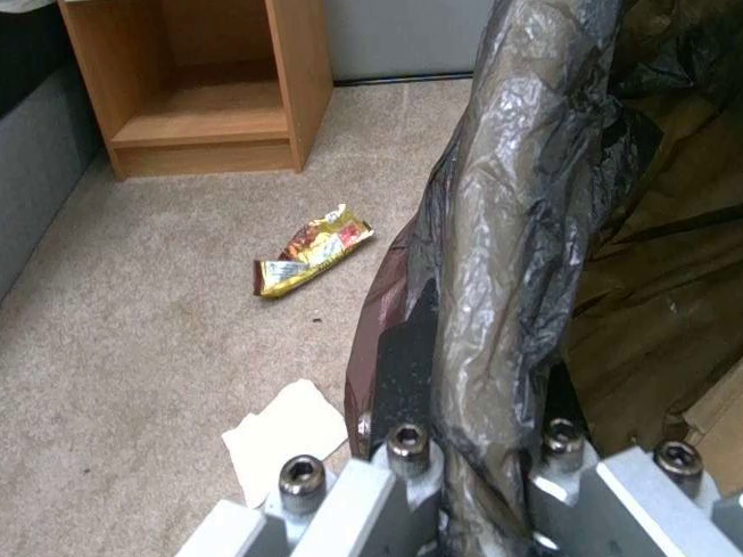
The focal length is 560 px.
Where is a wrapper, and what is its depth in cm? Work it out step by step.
Location: (324, 240)
Endpoints: (254, 290), (357, 218)
Apparent span = sqrt((357 - 254)^2 + (290 - 218)^2) = 126 px
Actual span ≈ 18.4 cm
Depth = focal length * actual span / apparent span = 560 * 18.4 / 126 = 81.8 cm
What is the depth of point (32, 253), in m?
0.885
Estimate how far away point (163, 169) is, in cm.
103.2
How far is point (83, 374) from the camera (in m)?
0.708
